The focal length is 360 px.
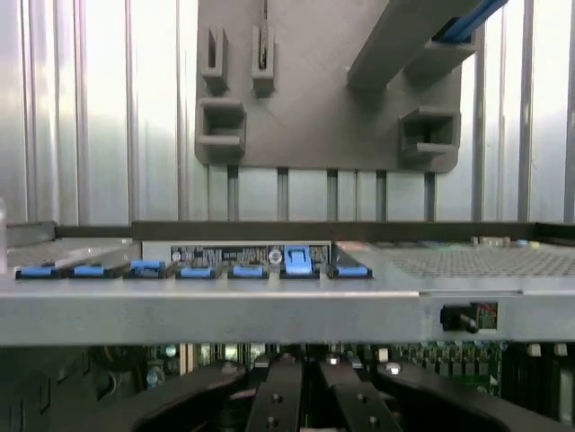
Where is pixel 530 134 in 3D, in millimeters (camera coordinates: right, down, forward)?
(201, -70, 288)

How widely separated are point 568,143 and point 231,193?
27.9cm

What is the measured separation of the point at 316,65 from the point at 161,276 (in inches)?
8.37

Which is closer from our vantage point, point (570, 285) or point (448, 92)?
point (570, 285)

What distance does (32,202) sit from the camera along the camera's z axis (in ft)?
0.894

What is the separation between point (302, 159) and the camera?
279 millimetres

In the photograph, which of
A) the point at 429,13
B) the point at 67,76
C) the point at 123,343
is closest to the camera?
the point at 123,343

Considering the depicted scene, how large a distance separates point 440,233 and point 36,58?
0.339 metres

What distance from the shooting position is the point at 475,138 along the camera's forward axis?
11.30 inches

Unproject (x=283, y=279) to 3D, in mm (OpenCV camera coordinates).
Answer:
(-1, 23, 137)

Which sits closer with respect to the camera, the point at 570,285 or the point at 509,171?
the point at 570,285

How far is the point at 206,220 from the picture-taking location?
0.924ft

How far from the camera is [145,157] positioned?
0.911ft

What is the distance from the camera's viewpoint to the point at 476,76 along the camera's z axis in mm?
285

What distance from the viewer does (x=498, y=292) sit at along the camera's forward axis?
12.0cm

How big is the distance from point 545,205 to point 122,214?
34.4 centimetres

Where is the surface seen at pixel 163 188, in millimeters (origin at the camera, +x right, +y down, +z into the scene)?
(-98, -25, 280)

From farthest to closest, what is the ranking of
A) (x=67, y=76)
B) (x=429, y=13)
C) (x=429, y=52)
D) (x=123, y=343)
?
(x=67, y=76) → (x=429, y=52) → (x=429, y=13) → (x=123, y=343)

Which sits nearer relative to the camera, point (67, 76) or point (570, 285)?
point (570, 285)

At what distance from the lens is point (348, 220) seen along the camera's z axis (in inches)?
11.29

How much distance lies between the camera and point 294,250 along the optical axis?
6.28 inches

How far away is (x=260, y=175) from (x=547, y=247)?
209mm

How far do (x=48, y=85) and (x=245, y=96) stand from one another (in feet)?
0.500
